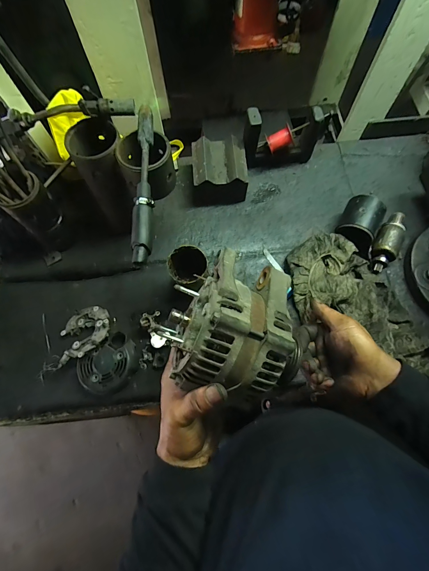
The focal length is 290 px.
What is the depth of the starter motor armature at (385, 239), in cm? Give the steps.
Opposite edges: (399, 212), (375, 273)
Physical size ≈ 14.2 cm
Apparent size = √((399 − 375)² + (273 − 212)²) = 66 px
Depth = focal length × physical size / apparent size = 290 × 14.2 / 66 = 62.4 cm
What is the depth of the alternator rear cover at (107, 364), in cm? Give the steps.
Opposite edges: (76, 367), (138, 367)
Physical size ≈ 12.3 cm
Apparent size = 138 − 76 = 62 px
Depth = focal length × physical size / apparent size = 290 × 12.3 / 62 = 57.5 cm
